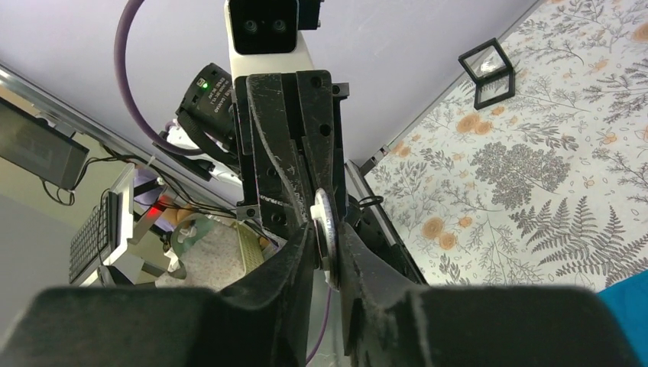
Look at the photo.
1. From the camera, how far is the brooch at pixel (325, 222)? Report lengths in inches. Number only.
5.6
